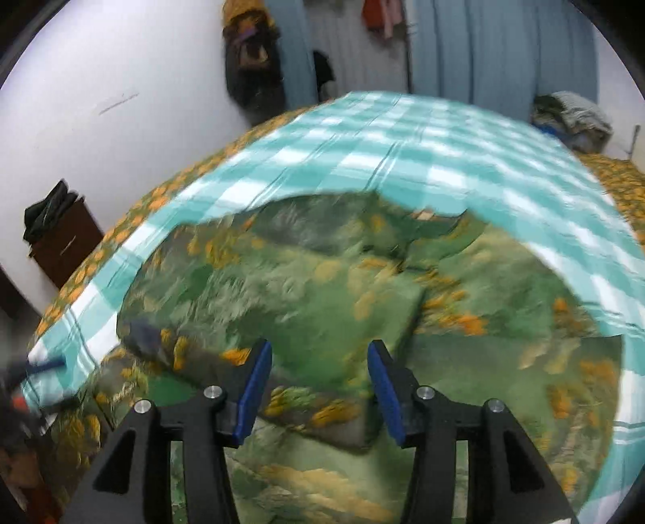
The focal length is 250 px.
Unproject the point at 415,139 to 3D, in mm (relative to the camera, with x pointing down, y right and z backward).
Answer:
(-375, 265, -562)

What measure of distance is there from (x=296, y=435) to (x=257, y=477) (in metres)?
0.04

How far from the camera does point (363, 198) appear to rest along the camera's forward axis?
1.004 ft

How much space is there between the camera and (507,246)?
8.89 inches

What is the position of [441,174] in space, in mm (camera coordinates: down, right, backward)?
(-205, 244, -418)

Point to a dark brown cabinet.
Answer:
[64, 242]

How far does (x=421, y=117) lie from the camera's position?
2.465 feet

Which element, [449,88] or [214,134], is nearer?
[449,88]

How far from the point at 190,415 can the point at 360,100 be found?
1348 mm

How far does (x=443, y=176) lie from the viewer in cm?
41.0

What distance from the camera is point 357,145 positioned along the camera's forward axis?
547mm

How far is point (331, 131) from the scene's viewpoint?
0.65 m

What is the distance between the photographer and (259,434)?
147 mm

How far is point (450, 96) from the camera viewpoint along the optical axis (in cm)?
145.3

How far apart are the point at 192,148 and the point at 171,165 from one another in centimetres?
25.2

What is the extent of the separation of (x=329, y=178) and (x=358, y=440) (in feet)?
1.36

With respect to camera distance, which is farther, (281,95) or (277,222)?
(281,95)

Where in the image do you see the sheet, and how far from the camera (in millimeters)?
[403, 136], 582 millimeters

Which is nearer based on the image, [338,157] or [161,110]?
[338,157]
